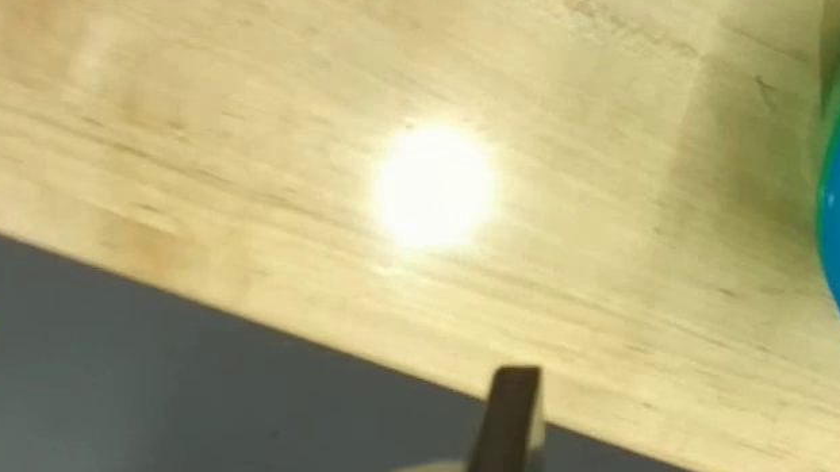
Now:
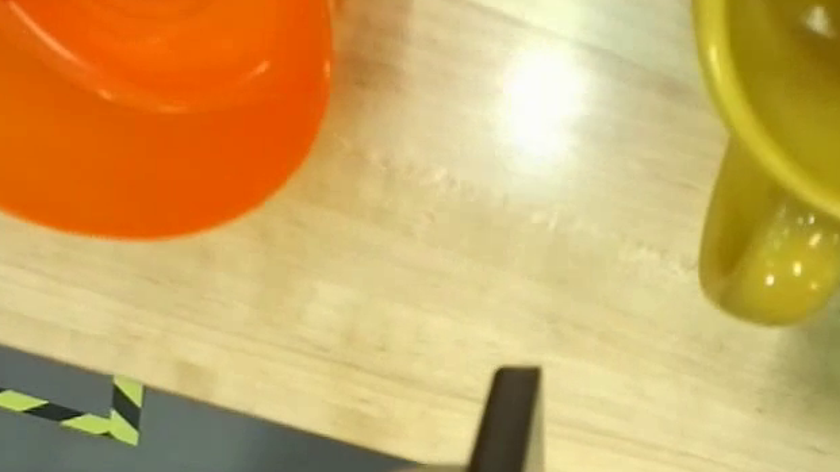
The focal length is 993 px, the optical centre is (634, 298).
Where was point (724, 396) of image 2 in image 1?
[616, 209]
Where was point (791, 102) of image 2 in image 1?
out of view
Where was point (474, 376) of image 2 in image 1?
[296, 174]
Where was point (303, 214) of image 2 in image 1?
out of view
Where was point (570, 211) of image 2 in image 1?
out of view
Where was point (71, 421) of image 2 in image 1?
out of view
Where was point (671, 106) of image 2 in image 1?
out of view
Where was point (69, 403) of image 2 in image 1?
out of view
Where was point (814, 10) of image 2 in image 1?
out of view
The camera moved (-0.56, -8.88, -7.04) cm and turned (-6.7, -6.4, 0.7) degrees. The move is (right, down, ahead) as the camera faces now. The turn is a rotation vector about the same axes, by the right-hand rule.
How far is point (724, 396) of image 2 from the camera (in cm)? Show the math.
In image 1: (616, 209)
Lens distortion: small
Corrected for the turn = (616, 209) rotated by (6.7, 6.4, -0.7) degrees = (726, 89)
Parallax in y = 89 − 396 = -307 px
Pixels from centre = 89 − 298 = -209 px
Depth = (focal length × move down − pixels from centre × move ahead) ÷ parallax = (993 × (-8.88) − (-209) × (-7.04)) ÷ (-307) = (-8817.84 − 1471.36) ÷ (-307) = -10289.2 ÷ (-307) = 33.5 cm
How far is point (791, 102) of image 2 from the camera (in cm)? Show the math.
In image 1: out of view, so can't triangulate
Depth by eye ≈ 17.9 cm
